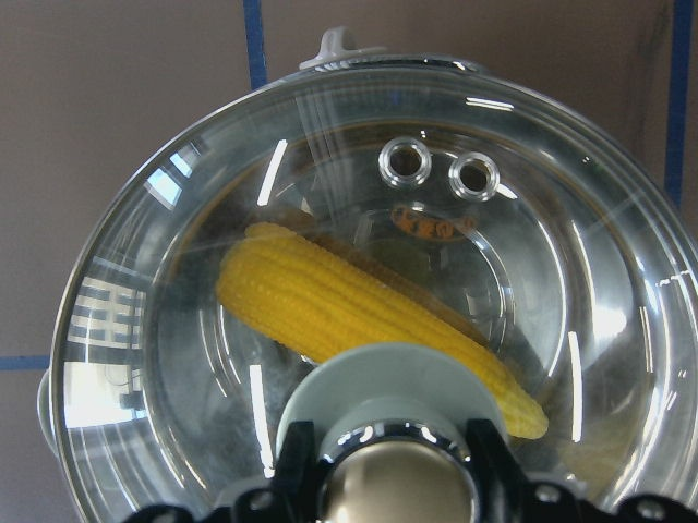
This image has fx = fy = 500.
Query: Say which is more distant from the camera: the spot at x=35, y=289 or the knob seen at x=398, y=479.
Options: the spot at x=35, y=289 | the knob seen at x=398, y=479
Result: the spot at x=35, y=289
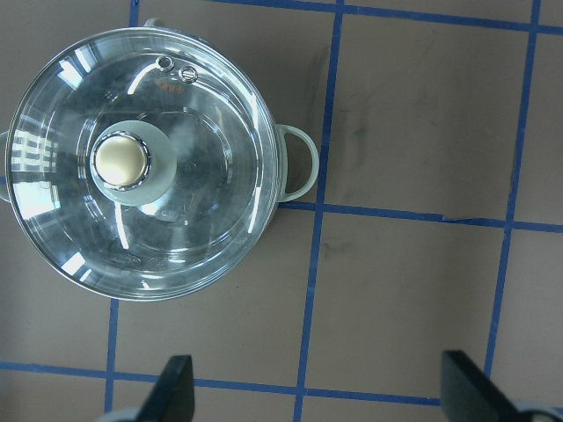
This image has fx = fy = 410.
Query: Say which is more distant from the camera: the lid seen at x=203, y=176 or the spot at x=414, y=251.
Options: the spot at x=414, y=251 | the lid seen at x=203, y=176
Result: the spot at x=414, y=251
